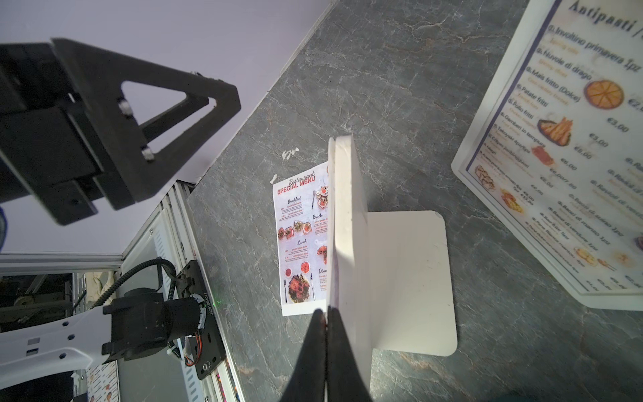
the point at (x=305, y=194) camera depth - 14.8 inches
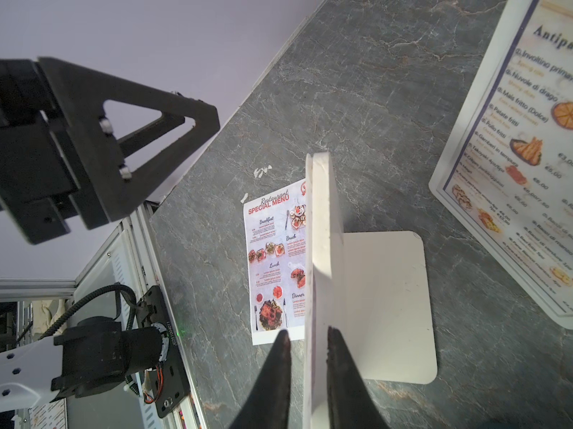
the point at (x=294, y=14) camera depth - 18.3 inches
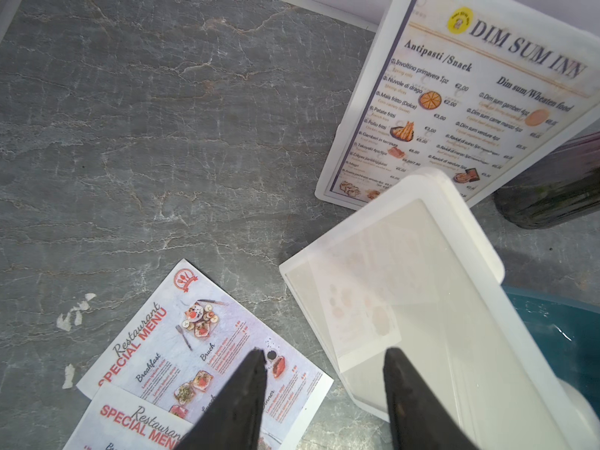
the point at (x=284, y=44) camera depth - 13.9 inches
